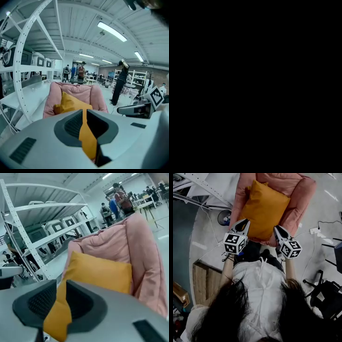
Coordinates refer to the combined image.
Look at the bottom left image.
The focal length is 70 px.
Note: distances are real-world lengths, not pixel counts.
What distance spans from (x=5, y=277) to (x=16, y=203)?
1.335m

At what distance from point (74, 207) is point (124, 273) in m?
1.681

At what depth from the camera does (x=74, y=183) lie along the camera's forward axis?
2.208 metres

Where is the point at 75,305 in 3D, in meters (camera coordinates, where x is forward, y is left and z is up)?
(0.092, 0.008, -0.068)

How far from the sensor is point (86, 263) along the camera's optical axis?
383 mm

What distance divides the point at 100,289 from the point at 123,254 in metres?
0.452

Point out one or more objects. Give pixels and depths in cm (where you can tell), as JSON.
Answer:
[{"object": "orange cushion", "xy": [98, 271], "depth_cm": 37.6}, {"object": "pink chair backrest", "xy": [129, 243]}]

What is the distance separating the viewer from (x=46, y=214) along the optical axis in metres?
0.940

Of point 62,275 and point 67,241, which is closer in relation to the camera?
point 62,275

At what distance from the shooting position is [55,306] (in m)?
0.290

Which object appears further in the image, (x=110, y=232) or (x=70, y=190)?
(x=70, y=190)

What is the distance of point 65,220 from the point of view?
118.7cm

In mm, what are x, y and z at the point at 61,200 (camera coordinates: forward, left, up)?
(1497, 530, 1553)

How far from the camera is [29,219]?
724mm

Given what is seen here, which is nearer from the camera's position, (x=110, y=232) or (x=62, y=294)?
(x=62, y=294)

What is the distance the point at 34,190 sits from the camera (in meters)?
0.600

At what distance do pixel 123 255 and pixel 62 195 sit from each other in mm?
1826

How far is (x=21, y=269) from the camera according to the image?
136mm
